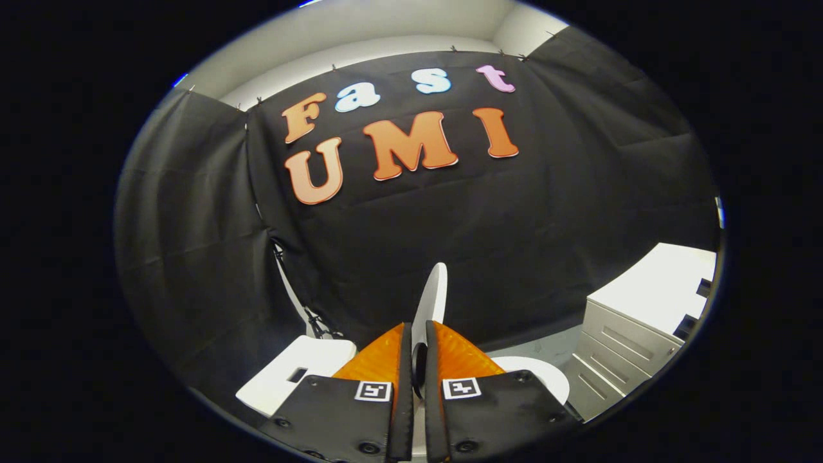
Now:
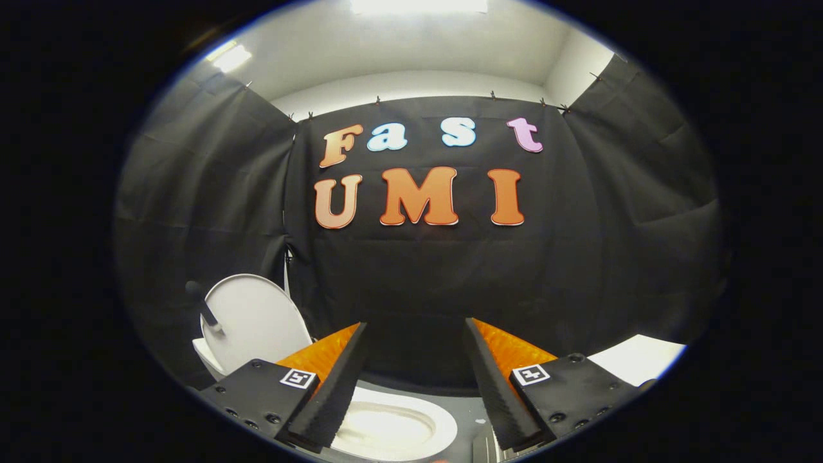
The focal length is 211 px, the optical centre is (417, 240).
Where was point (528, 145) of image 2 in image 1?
[501, 87]
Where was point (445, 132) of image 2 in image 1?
[418, 82]
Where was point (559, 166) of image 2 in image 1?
[534, 103]
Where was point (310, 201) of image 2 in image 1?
[283, 183]
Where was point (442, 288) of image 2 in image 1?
[463, 234]
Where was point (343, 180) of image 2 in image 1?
[319, 147]
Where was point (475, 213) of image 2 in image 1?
[472, 150]
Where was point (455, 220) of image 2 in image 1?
[455, 159]
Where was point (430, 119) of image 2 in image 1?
[398, 74]
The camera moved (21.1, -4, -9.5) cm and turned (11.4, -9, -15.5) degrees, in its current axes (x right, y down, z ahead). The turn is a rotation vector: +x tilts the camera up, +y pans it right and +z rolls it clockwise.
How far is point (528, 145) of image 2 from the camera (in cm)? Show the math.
Match in image 1: (501, 87)
Lens distortion: too large to triangulate
Depth ≈ 97.9 cm
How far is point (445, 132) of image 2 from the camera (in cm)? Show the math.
Match in image 1: (418, 82)
Lens distortion: too large to triangulate
Depth ≈ 106.5 cm
